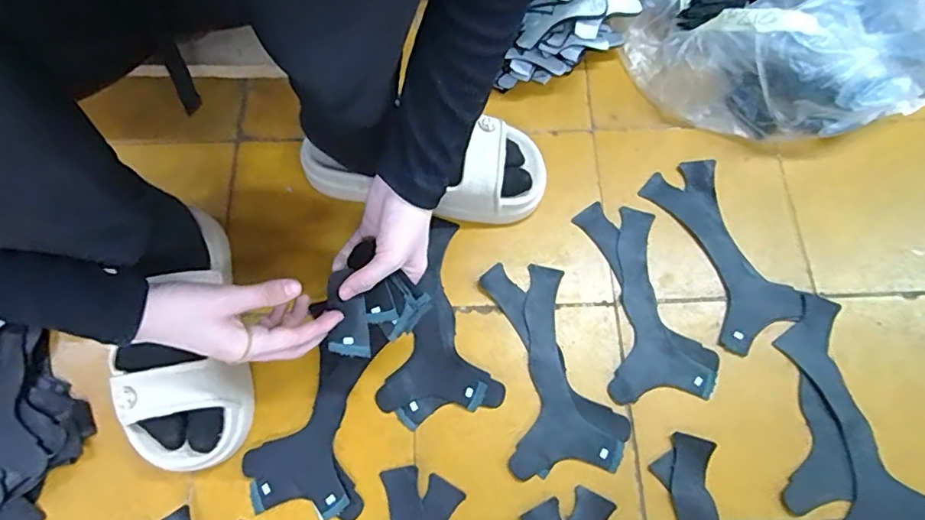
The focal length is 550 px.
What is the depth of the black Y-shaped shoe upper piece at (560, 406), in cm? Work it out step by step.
Edge pixels: (501, 264), (534, 476)
Physical size ≈ 20.7 cm
Size in the image = √((534 − 501)² + (476 − 264)²) = 215 px
Depth = focal length × physical size ÷ size in the image = 550 × 20.7 ÷ 215 = 53.0 cm
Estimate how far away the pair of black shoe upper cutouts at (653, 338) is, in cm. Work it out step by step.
Edge pixels: (593, 203), (635, 402)
Physical size ≈ 20.2 cm
Size in the image = √((635 − 593)² + (402 − 203)²) = 203 px
Depth = focal length × physical size ÷ size in the image = 550 × 20.2 ÷ 203 = 54.7 cm
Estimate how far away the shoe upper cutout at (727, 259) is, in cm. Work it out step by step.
Edge pixels: (655, 173), (759, 333)
Physical size ≈ 19.4 cm
Size in the image = √((759 − 655)² + (333 − 173)²) = 191 px
Depth = focal length × physical size ÷ size in the image = 550 × 19.4 ÷ 191 = 55.9 cm
